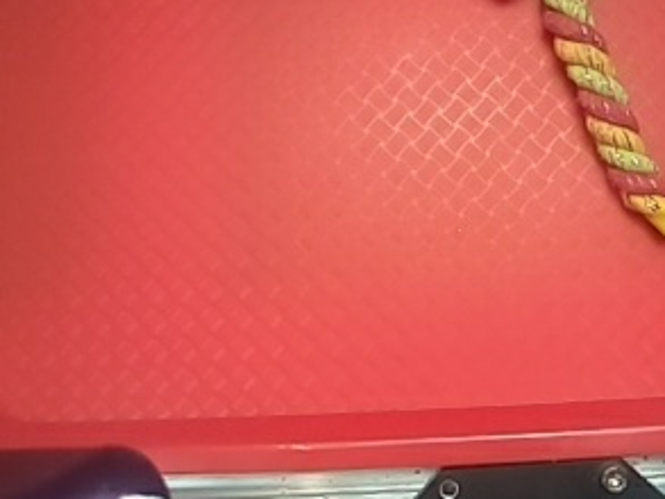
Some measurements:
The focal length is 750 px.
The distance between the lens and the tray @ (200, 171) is 11.9 in.
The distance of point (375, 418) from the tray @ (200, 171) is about 4.6 in.
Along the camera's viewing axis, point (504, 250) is 11.0 in out.
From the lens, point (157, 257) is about 11.9 in away.
